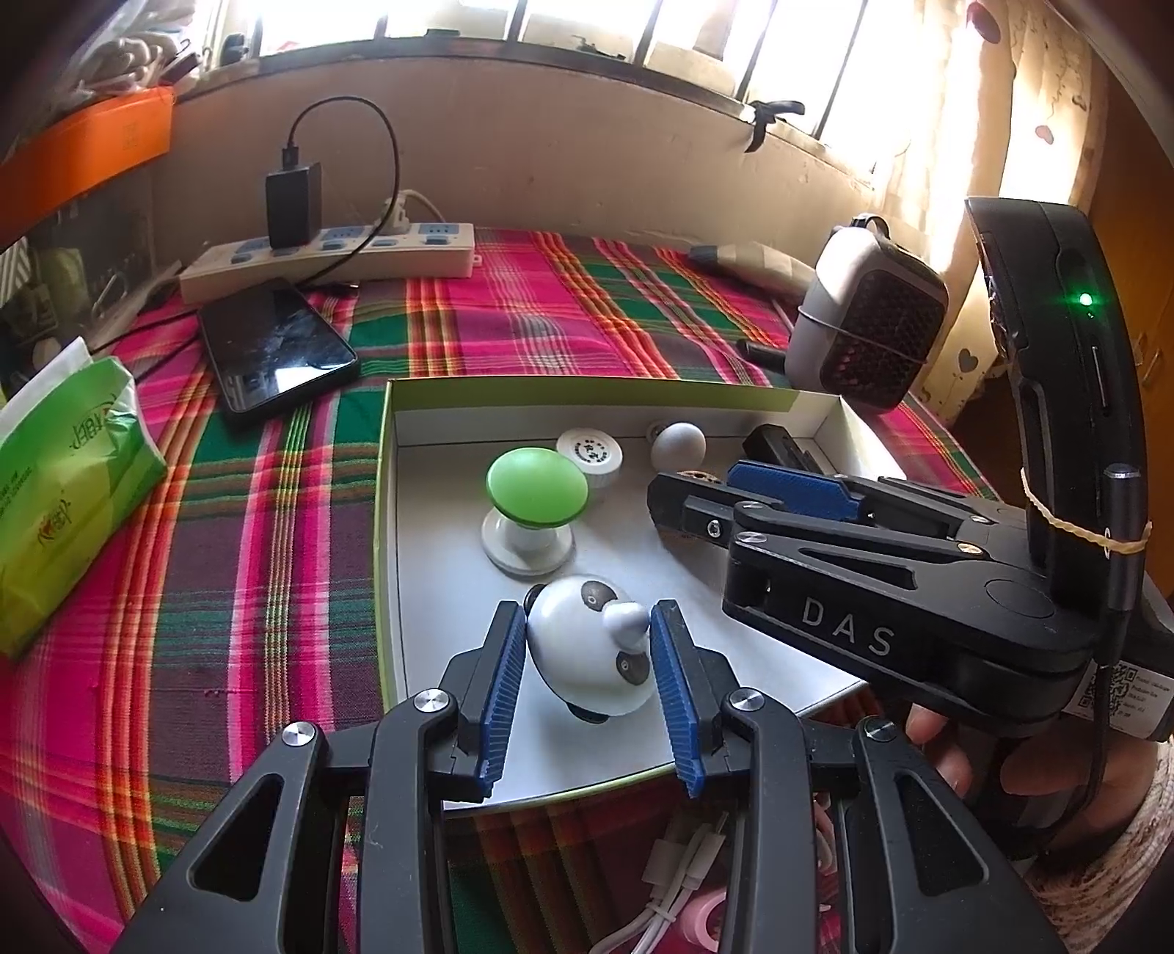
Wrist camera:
### If you number the objects in this photo along a horizontal line so that the green knob gets a larger number than the phone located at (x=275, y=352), do you start counting from the right or left?
left

### To slide the phone away from the centre of the photo, which side of it should I push, left or right?
right

